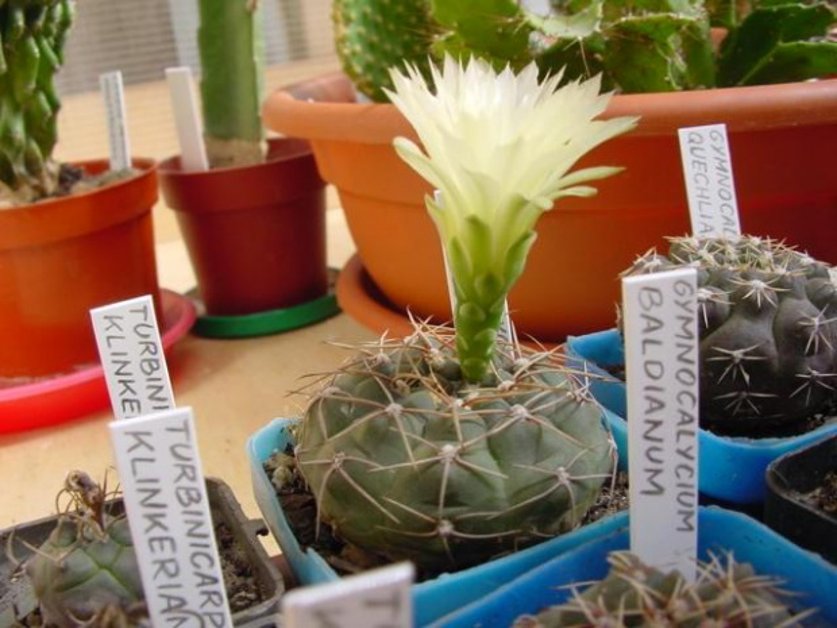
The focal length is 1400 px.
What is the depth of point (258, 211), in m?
0.63
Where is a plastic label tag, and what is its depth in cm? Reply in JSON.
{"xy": [663, 417], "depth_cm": 31.3}
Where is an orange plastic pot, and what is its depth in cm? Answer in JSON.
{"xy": [253, 230], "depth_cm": 63.6}
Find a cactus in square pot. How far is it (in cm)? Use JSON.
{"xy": [469, 385], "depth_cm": 34.8}
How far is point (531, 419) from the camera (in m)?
0.33
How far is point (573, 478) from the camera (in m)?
0.33
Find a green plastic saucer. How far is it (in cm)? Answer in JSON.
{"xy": [266, 318], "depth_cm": 63.5}
